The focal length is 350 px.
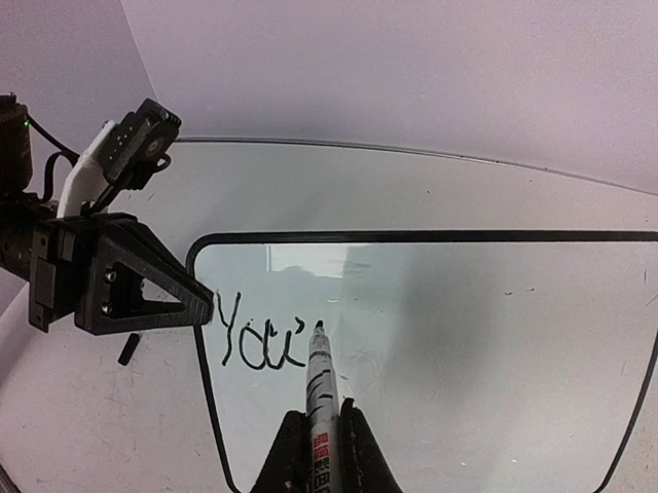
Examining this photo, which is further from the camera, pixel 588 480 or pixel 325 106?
pixel 325 106

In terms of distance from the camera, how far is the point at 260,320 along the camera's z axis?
188mm

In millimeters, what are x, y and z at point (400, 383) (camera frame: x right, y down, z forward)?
(43, 74, 181)

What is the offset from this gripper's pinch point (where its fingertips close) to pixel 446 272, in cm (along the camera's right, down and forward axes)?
(5.7, -4.0, 6.8)

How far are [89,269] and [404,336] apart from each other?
0.579 ft

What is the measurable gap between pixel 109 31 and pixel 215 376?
0.794 meters

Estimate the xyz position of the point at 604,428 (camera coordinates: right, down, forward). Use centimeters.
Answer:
(18.3, 11.7, 15.8)

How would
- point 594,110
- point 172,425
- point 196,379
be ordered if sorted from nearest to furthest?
point 172,425 < point 196,379 < point 594,110

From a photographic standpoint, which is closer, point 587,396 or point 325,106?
point 587,396

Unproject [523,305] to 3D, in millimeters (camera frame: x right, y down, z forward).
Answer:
(102, 29, 158)

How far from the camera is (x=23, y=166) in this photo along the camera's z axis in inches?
6.82

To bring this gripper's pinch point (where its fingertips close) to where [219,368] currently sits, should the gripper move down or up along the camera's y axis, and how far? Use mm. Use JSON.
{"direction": "down", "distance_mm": 21}

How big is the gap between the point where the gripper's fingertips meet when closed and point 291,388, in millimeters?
108

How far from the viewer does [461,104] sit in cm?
52.0

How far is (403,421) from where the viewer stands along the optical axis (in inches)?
7.34

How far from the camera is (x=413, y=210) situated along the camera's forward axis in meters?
0.467

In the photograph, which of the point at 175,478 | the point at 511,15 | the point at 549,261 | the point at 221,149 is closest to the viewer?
the point at 549,261

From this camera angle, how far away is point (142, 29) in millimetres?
629

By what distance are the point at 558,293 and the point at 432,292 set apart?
0.069 metres

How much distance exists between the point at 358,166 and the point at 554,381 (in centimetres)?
45.5

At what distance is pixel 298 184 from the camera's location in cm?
55.2

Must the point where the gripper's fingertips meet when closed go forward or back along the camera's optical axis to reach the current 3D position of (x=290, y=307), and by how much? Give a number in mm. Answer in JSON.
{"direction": "forward", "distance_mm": 89}

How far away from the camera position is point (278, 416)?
0.202 m

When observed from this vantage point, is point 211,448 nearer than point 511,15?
Yes

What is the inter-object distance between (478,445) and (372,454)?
0.161 meters

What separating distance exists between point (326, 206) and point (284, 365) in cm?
33.2

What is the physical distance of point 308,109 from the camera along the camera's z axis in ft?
2.133
